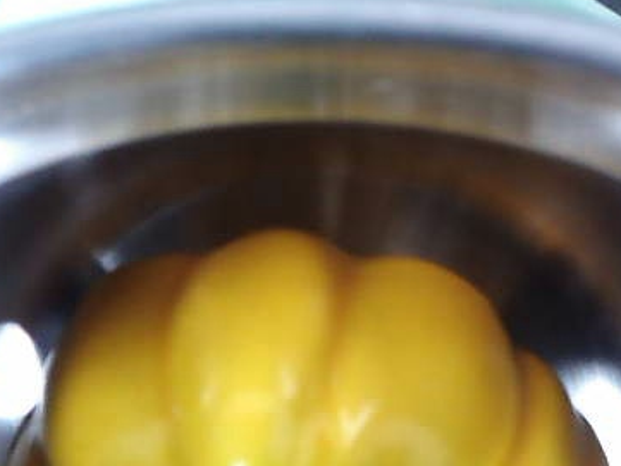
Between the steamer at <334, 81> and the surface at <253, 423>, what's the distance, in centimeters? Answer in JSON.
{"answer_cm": 5.0}
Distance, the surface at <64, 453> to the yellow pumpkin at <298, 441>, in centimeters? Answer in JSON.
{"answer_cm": 2.4}
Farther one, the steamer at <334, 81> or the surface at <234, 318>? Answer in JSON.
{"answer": "steamer at <334, 81>"}
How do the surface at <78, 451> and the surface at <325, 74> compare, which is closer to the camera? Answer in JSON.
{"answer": "surface at <78, 451>"}
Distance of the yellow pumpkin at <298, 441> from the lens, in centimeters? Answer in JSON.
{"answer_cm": 7.4}
